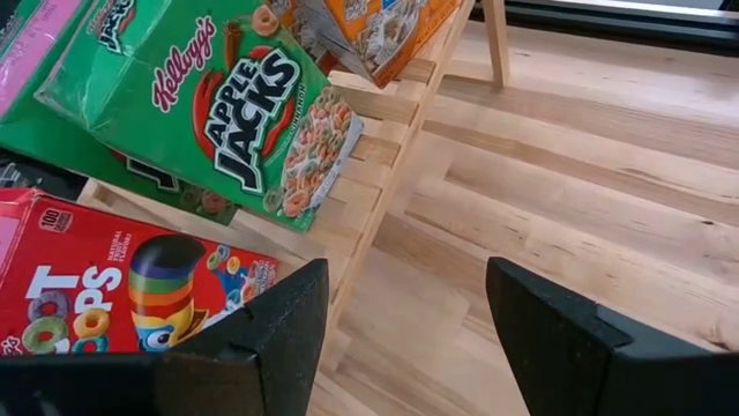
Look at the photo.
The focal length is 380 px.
Advance the TCP 3 cm along its approach direction: would it remain short of the red cereal box seen at 117,284?
No
left or right for the orange box seen at 373,32
Left
Does the green box seen at 191,84 appear on the left or right relative to the tool tip?
Left
In the gripper's camera frame: up or down to point at the orange box seen at 373,32?
Up
How far ahead of the fingertips, along the gripper's axis, is the orange box seen at 373,32?
11.3 cm
is the gripper right of the red cereal box seen at 117,284
Yes
